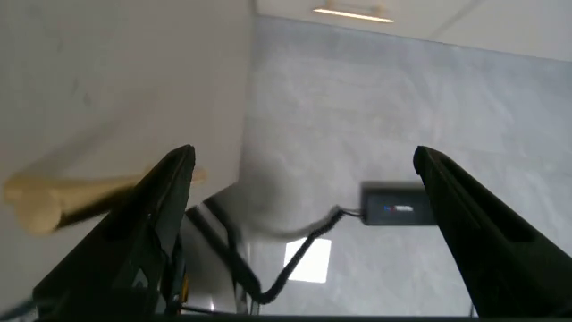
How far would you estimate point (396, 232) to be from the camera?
31.29 inches

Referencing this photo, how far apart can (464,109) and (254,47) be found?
0.606m

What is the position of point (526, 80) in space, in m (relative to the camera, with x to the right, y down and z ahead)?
(0.688, -0.229, 0.820)

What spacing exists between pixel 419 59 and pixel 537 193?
512 mm

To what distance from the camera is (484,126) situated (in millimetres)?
813

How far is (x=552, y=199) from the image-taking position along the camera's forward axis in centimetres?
82.4

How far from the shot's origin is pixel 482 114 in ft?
2.663

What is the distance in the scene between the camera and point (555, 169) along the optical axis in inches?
32.37

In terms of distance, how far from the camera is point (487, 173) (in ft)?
2.672

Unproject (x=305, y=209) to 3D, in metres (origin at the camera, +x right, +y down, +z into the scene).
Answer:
(0.054, 0.133, 0.787)

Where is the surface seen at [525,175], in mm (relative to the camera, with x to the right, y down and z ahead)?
(682, 43, 820)

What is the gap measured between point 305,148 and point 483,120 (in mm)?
510

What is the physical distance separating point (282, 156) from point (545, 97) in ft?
2.519

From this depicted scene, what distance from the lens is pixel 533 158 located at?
820 mm

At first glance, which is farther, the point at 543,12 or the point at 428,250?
the point at 428,250

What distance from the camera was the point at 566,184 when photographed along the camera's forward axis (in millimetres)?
824

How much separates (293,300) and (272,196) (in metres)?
0.292

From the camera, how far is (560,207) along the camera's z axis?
825 mm

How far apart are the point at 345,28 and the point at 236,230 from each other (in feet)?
2.043
